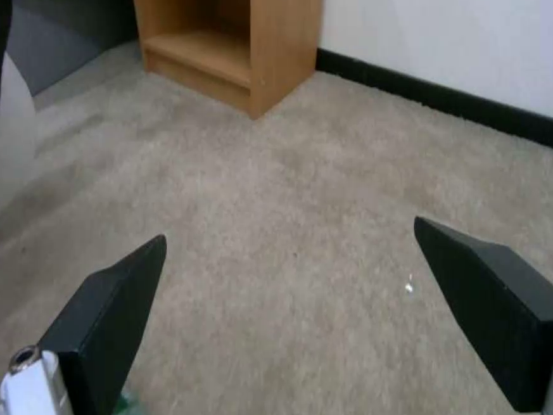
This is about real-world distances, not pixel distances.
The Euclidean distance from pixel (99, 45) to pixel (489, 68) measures 107.3 cm.
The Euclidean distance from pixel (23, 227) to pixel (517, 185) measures 88.4 cm.
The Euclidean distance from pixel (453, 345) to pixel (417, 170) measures 31.1 cm.
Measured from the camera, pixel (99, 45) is 95.0 cm away.
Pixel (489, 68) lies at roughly 72.3 cm from the camera.
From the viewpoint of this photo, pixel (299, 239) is 49.8 cm away.
